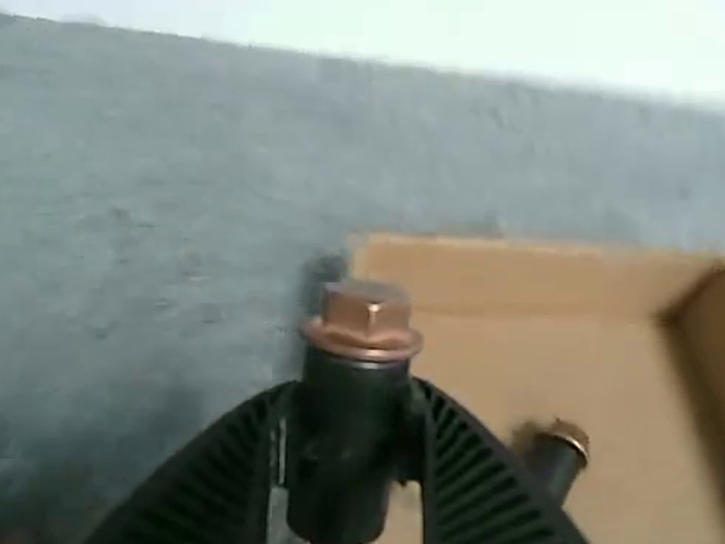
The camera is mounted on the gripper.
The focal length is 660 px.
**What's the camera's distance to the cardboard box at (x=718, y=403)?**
26 centimeters

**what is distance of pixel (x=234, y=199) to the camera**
33 centimeters

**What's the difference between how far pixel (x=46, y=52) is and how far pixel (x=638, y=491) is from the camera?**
17 centimeters

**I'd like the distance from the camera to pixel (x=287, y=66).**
41 centimeters

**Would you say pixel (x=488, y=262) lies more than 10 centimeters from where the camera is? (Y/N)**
Y

